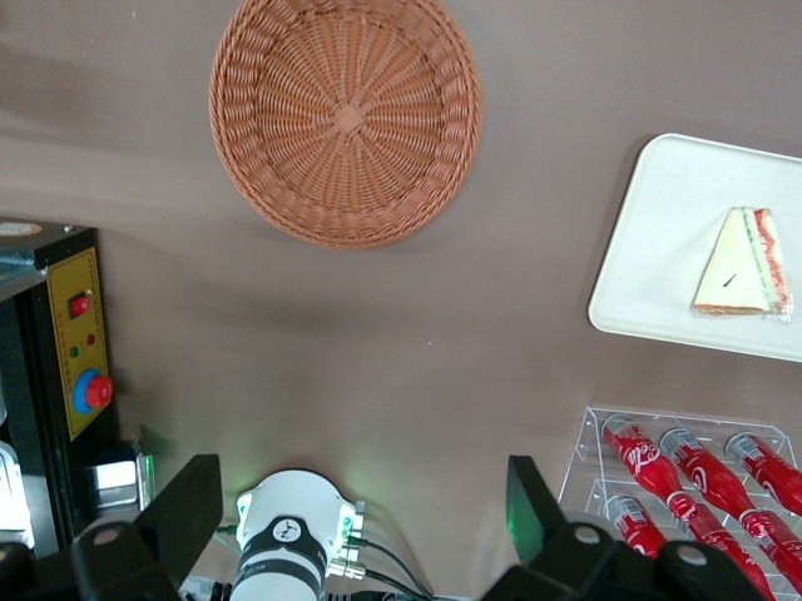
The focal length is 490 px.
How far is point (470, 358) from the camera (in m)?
0.701
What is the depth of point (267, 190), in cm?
57.1
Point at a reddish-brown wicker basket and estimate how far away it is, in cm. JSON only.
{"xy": [346, 100], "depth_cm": 56.0}
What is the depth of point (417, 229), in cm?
62.9
